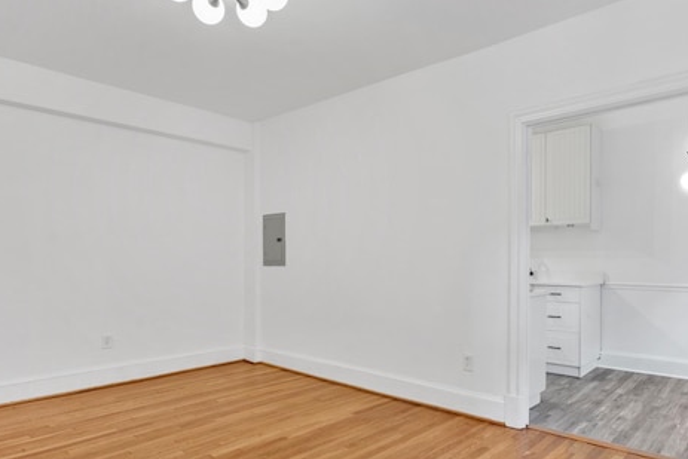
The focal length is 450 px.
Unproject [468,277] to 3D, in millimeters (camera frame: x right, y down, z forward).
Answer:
(949, 361, 3321)

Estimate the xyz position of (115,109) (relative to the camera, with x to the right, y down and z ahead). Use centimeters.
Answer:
(-207, -109, 442)

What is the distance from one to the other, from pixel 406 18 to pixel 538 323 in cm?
245

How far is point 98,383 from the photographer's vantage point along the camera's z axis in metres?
4.24

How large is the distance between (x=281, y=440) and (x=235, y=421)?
1.82ft

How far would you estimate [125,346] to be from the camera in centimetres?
446

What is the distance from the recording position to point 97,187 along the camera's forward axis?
441 centimetres

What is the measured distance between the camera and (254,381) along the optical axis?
4381 millimetres

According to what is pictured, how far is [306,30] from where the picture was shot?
322cm

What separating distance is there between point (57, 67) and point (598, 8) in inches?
161

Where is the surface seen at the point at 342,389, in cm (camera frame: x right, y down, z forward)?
(0, 145, 400)

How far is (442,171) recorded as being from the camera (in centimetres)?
355

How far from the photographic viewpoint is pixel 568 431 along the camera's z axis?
112 inches

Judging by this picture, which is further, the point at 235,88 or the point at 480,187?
the point at 235,88

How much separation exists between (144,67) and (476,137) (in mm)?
2743

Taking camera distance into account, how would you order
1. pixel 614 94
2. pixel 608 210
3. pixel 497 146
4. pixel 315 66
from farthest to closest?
pixel 608 210 → pixel 315 66 → pixel 497 146 → pixel 614 94

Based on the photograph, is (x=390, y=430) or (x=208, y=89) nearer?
(x=390, y=430)

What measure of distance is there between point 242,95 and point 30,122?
5.74 ft

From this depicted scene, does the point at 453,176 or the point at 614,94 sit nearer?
the point at 614,94

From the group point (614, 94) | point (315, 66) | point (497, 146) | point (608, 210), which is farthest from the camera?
point (608, 210)

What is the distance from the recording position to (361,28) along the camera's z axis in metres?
3.15

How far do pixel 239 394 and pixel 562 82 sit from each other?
3.50 metres

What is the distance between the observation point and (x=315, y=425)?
3.13 metres
